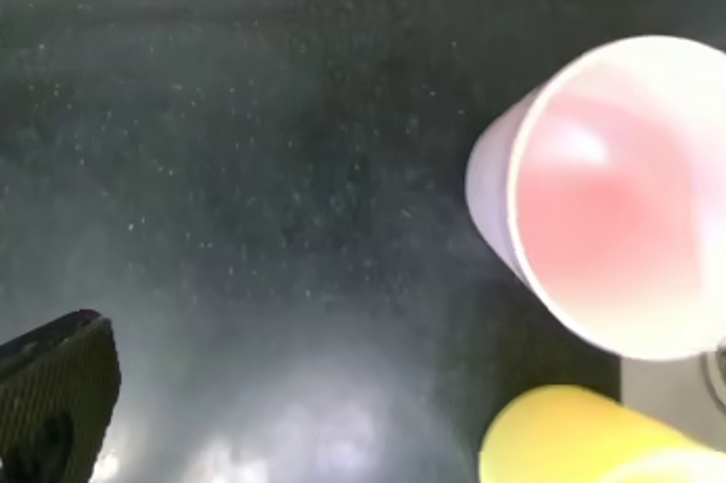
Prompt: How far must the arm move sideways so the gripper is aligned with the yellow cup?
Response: 46 millimetres to the right to line up with the yellow cup.

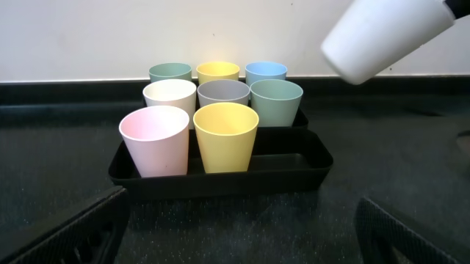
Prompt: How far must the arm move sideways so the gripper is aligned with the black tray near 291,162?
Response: 75 millimetres to the right to line up with the black tray near 291,162.

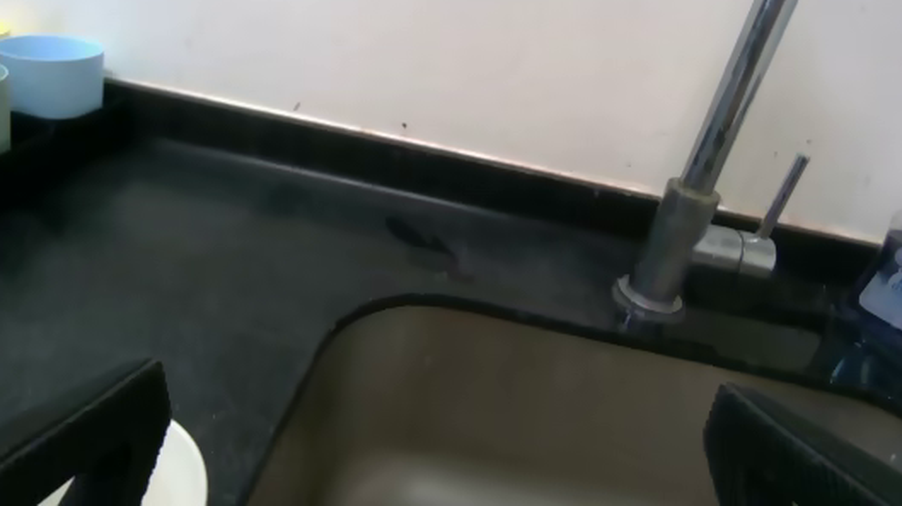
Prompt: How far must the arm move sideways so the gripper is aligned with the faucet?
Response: 166 millimetres to the right to line up with the faucet.

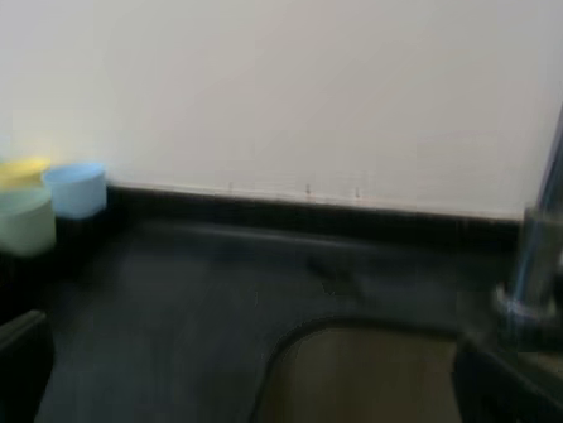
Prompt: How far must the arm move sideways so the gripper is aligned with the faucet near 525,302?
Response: 239 millimetres to the right to line up with the faucet near 525,302.

